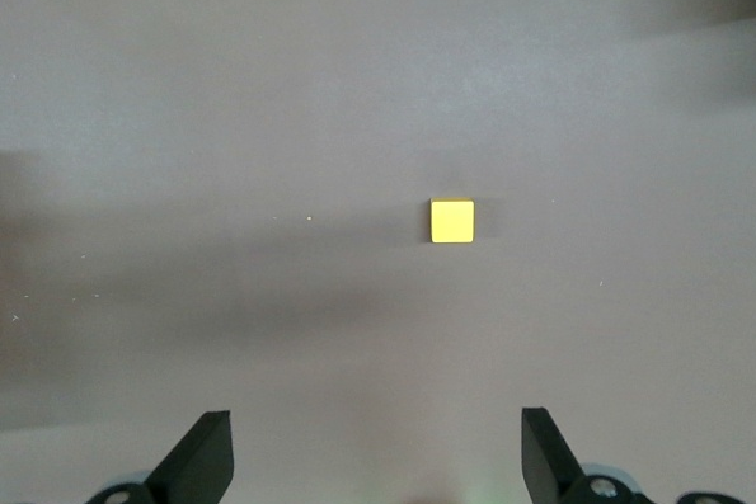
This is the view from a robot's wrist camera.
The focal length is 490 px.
(1) What is the separation between the fingertips and the yellow block?
A. 0.437 meters B. 0.311 meters
Solution: A.
